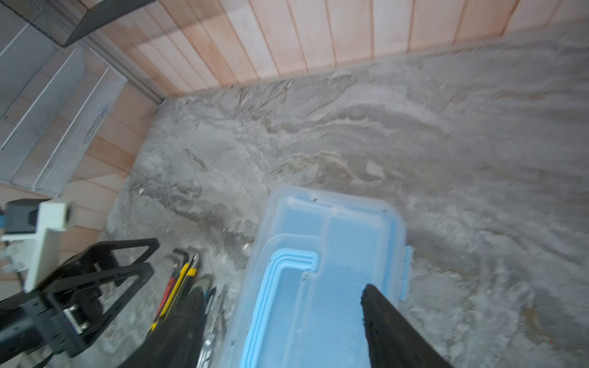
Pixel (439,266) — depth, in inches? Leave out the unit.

10.1

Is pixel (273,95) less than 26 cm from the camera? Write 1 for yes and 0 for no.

0

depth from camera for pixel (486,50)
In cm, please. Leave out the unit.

33.2

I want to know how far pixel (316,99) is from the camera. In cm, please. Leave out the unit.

43.8

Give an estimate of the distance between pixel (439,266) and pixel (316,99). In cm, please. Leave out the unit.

34.2

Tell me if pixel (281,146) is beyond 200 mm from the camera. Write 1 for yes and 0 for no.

1

